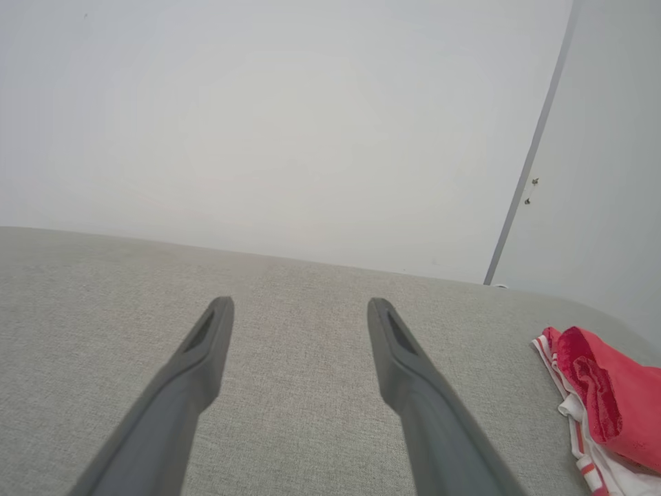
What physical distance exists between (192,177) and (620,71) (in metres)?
0.73

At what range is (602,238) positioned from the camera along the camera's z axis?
2.132ft

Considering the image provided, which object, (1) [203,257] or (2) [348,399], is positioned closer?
(2) [348,399]

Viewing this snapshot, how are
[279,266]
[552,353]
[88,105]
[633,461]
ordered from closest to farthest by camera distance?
[633,461]
[552,353]
[279,266]
[88,105]

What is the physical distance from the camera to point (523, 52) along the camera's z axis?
0.53m

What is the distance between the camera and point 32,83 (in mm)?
563

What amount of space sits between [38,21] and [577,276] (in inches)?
42.88

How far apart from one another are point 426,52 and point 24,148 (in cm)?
77.2

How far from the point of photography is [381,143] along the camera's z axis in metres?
0.60

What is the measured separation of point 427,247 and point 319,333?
1.312ft

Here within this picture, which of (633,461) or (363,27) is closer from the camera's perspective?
(633,461)

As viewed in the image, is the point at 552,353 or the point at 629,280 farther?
the point at 629,280

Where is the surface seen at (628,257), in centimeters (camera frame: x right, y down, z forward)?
(55.1, 1.8, 66.5)

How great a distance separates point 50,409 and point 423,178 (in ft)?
1.94

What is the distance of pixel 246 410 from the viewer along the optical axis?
24.5cm

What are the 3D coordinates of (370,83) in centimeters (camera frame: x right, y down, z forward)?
(6.5, -26.8, 55.9)

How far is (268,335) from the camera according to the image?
1.044 feet

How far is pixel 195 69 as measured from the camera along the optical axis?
55.7 cm

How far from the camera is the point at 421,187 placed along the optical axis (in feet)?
2.05

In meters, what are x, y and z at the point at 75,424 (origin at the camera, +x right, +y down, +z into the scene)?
(-0.180, 0.126, 0.218)

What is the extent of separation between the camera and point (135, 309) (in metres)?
0.33

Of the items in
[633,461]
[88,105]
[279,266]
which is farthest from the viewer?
[88,105]

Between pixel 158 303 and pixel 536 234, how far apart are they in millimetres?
641
